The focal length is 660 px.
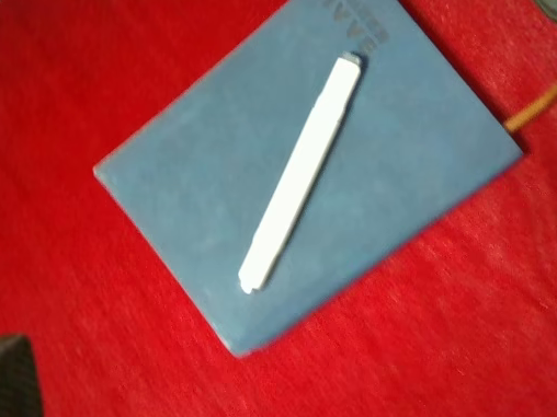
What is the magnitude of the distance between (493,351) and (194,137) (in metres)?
0.22

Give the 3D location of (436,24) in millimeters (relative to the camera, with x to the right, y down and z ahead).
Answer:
(93, -108, 393)

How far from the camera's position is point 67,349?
0.46 m

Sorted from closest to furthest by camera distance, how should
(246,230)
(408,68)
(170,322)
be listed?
(408,68) → (246,230) → (170,322)

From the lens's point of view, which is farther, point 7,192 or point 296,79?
point 7,192

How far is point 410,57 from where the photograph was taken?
0.38 m

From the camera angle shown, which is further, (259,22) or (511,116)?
(259,22)

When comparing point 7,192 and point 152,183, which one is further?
point 7,192

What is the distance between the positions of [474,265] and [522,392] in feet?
0.26

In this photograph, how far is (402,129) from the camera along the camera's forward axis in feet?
1.27

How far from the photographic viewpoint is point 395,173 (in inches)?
15.30

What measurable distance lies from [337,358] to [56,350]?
0.19 m

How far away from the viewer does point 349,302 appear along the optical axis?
0.41m

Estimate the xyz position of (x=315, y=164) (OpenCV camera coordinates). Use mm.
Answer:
(21, -25, 386)

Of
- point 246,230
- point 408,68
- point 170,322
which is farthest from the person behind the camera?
point 170,322

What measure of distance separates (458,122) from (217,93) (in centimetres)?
14.4

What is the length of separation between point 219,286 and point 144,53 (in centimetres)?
16.1

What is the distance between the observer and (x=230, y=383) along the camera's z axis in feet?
1.42

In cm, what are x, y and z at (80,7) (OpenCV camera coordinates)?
(-13.2, -13.5, 44.7)

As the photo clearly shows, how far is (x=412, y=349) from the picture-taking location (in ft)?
1.33

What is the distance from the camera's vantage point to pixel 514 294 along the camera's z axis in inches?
15.36

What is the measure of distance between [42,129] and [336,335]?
0.24 m

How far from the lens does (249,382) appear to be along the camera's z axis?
0.43 m
